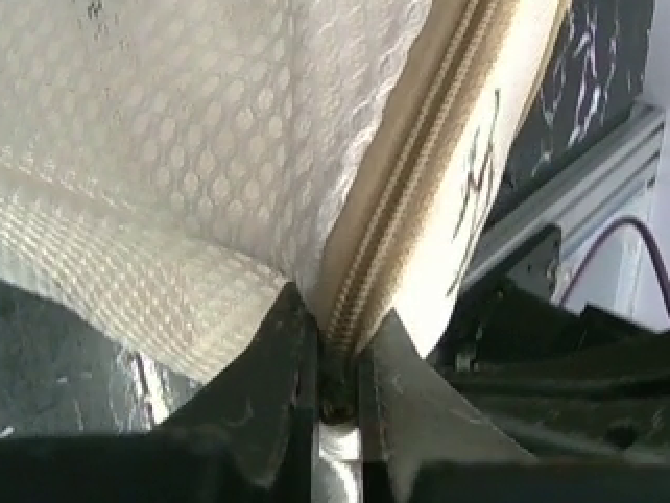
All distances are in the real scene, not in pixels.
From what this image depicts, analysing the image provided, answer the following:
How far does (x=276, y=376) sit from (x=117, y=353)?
0.253 meters

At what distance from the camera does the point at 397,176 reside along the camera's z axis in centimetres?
11.1

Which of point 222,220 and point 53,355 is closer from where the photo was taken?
point 222,220

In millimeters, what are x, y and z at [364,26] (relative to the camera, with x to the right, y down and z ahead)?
(4, -33, 116)

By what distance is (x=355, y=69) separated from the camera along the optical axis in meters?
0.116

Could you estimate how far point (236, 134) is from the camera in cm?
12.8

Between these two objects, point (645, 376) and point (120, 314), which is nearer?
point (120, 314)

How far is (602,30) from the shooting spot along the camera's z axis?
0.581 meters

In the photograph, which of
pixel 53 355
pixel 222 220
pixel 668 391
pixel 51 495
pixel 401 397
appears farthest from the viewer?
pixel 53 355

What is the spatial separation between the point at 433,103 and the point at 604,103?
1.860 ft

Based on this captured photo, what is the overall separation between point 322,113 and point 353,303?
0.092 ft

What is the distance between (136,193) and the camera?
0.142 meters

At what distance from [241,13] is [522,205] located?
0.485 m

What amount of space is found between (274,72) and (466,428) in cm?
6.5

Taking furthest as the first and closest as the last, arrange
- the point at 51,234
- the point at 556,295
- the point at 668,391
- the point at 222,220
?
the point at 556,295 > the point at 668,391 > the point at 51,234 > the point at 222,220

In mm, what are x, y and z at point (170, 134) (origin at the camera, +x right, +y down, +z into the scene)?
(-27, -20, 135)

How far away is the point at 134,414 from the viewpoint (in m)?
0.357

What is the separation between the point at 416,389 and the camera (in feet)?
0.311

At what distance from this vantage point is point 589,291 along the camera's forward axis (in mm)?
746

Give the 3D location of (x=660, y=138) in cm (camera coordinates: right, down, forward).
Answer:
(30.8, -10.7, 75.5)

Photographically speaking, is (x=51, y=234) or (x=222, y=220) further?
(x=51, y=234)

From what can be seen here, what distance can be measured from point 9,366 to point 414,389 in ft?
0.792

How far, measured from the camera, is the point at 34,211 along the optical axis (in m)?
0.157
